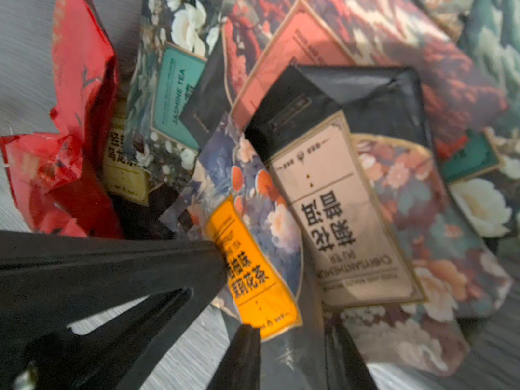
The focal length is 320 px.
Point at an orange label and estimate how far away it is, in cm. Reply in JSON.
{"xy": [264, 299], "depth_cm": 10.0}
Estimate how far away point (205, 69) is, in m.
0.116
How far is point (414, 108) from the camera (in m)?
0.074
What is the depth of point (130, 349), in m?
0.109
